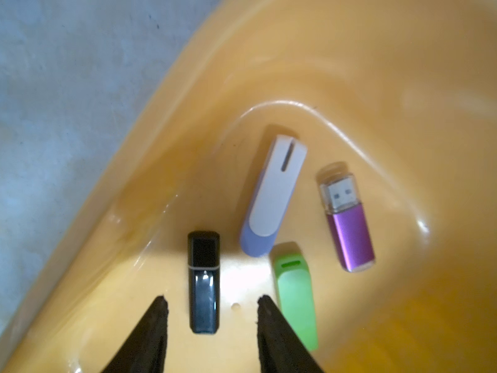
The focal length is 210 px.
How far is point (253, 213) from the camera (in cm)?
10.3
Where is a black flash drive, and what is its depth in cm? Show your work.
Location: (203, 241)
Opposite edges: (203, 231), (203, 333)
Span in the image = 333 − 231 = 102 px
Real span ≈ 5.4 cm
Depth = focal length × real span ÷ span in the image = 210 × 5.4 ÷ 102 = 11.1 cm
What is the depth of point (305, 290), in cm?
11.3
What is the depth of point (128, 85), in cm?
10.5
